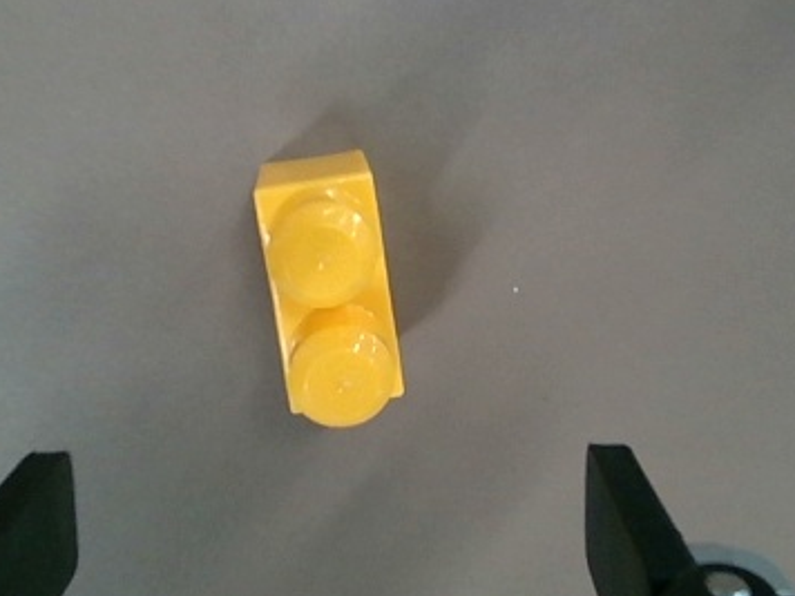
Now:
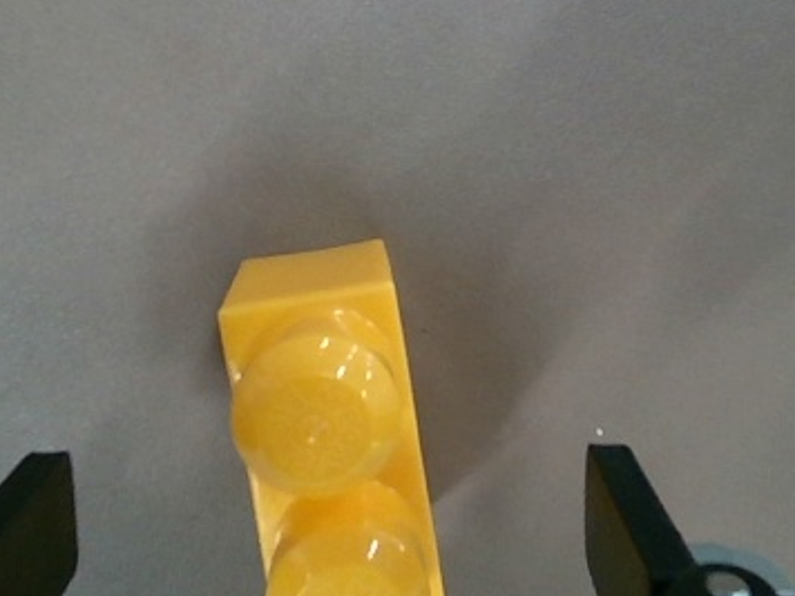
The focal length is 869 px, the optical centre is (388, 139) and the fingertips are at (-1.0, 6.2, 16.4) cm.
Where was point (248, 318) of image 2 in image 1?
[273, 195]
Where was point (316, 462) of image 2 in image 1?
[322, 282]
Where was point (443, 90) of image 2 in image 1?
[407, 43]
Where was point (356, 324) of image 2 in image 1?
[346, 199]
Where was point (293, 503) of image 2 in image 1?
[303, 317]
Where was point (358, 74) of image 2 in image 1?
[346, 31]
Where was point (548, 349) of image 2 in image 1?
[480, 229]
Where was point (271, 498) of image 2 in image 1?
[288, 312]
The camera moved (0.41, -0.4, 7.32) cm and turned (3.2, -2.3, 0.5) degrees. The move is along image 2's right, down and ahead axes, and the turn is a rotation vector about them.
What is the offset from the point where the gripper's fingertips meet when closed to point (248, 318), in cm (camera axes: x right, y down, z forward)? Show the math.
Same point in image 1: (273, 195)
Lens distortion: small
Corrected for the turn = (273, 195) rotated by (-3.2, 2.3, -0.5) degrees = (309, 244)
Shift in y = 244 - 318 = -74 px
Pixels from centre = 244 - 139 = 105 px
Depth = (focal length · move down - pixels from centre · move ahead) / shift = (869 · (-0.4) - 105 · 7.32) / (-74) = (-347.6 - 768.6) / (-74) = -1116.2 / (-74) = 15.1 cm
Right of the camera = (x - centre x) · depth / focal length = (248 - 388) · 15.1 / 869 = -2.4 cm
Down from the camera = (y - centre y) · depth / focal length = (318 - 139) · 15.1 / 869 = 3.1 cm
Offset = (right, down, depth) - fingertips = (-2.4, 3.1, 15.1) - (-1.0, 6.2, 16.4) = (-1.4, -3.1, -1.3) cm
Between the fingers? no
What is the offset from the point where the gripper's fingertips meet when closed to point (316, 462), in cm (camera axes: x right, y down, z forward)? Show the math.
Same point in image 1: (322, 282)
Lens distortion: small
Corrected for the turn = (322, 282) rotated by (-3.2, 2.3, -0.5) degrees = (358, 332)
Shift in y = 332 - 462 = -130 px
Pixels from centre = 332 - 139 = 193 px
Depth = (focal length · move down - pixels from centre · move ahead) / shift = (869 · (-0.4) - 193 · 7.32) / (-130) = (-347.6 - 1412.76) / (-130) = -1760.36 / (-130) = 13.5 cm
Right of the camera = (x - centre x) · depth / focal length = (316 - 388) · 13.5 / 869 = -1.1 cm
Down from the camera = (y - centre y) · depth / focal length = (462 - 139) · 13.5 / 869 = 5.0 cm
Offset = (right, down, depth) - fingertips = (-1.1, 5.0, 13.5) - (-1.0, 6.2, 16.4) = (-0.1, -1.2, -2.9) cm
Between the fingers? maybe
